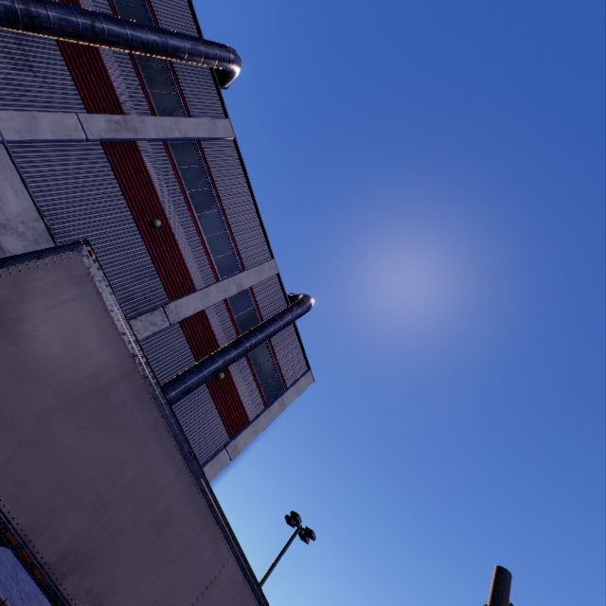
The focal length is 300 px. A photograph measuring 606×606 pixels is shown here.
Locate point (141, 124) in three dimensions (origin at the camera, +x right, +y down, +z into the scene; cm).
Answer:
(-707, -782, 1327)

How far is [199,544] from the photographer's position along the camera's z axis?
668 centimetres

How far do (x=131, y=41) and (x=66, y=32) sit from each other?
2.17 meters

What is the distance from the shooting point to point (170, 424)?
21.0ft

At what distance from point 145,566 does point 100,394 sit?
3.52 m

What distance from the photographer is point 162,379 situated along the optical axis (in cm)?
1373

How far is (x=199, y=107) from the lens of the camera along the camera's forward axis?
51.2 feet

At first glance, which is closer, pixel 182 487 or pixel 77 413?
pixel 77 413

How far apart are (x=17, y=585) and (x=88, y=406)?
6803 mm

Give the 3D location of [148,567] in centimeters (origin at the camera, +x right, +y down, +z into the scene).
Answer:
(-302, 516, 591)

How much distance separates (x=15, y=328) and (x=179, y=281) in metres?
9.91

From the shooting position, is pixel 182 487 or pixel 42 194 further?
pixel 42 194

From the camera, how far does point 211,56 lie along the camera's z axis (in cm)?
1423

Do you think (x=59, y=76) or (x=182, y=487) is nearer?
(x=182, y=487)

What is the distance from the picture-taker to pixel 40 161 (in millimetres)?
10852

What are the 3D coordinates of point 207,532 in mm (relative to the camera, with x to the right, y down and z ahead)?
(-2149, 5186, 6844)

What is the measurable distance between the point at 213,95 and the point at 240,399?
652 inches

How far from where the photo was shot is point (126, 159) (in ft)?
42.5

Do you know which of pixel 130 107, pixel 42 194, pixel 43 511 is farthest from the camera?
pixel 130 107

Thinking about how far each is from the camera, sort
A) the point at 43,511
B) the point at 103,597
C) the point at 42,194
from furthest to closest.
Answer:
the point at 42,194, the point at 103,597, the point at 43,511

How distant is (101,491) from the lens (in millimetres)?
5453

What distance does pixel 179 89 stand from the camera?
48.7 ft

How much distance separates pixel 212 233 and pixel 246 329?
5.65m
